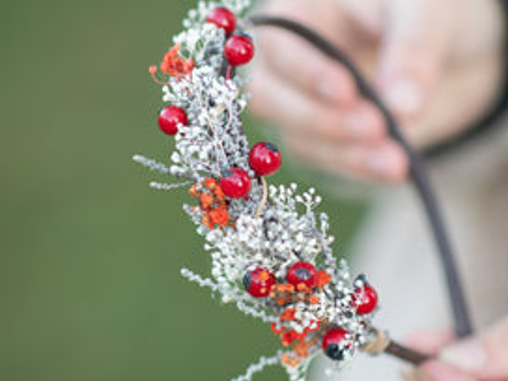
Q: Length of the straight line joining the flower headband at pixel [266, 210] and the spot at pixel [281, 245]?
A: 1.5 cm
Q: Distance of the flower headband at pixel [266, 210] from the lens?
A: 39.5 cm
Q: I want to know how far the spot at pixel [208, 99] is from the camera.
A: 39.3 cm
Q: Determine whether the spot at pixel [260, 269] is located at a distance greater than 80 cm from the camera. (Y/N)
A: N
